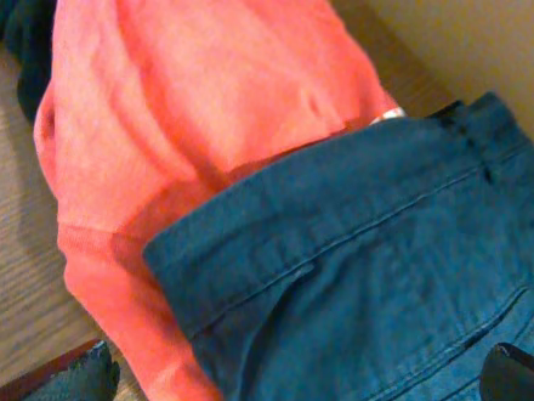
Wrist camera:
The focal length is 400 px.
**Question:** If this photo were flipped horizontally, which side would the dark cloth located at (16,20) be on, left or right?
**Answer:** right

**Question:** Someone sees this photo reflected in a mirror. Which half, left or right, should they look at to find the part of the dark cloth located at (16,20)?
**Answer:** right

